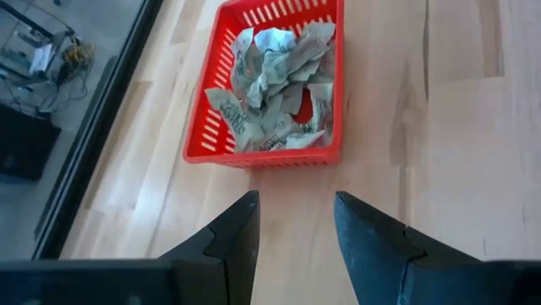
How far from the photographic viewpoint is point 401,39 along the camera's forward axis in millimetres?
217

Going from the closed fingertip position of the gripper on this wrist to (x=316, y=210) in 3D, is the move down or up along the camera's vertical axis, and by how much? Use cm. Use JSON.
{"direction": "down", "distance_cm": 2.1}

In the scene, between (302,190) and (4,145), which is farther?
(4,145)

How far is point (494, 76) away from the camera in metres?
0.177

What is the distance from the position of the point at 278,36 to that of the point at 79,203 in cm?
30.1

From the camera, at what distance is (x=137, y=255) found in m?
0.256

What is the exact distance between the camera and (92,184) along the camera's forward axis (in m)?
0.328

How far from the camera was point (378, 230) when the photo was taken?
7.2 cm

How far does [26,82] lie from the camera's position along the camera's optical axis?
253.2 cm

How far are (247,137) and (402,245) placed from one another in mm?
154

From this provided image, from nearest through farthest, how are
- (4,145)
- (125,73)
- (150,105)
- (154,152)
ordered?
(154,152) < (150,105) < (125,73) < (4,145)

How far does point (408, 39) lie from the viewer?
0.703 feet

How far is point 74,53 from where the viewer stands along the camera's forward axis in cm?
250.9

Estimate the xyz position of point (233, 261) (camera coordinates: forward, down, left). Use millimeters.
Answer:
(64, 25, 9)

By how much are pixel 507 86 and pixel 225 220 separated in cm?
19.8

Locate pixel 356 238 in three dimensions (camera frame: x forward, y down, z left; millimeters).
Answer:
(83, 25, -25)

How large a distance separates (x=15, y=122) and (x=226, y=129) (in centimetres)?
254.0

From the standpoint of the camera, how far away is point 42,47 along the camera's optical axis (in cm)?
268.4

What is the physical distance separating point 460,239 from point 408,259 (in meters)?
0.127

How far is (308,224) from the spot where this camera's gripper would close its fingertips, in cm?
9.3

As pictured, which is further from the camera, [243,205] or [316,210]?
[316,210]

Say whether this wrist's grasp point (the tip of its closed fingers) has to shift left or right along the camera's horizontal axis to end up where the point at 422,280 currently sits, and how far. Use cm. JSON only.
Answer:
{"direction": "right", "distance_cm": 1.9}

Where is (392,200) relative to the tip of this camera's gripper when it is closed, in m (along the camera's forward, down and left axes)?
(0.068, 0.010, -0.068)

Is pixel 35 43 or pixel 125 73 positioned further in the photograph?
pixel 35 43

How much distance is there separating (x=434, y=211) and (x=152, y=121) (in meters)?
0.294

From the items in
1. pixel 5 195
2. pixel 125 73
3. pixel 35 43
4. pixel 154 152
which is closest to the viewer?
pixel 154 152

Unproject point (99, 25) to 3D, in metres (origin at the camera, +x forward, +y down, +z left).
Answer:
(2.583, -1.230, 1.656)
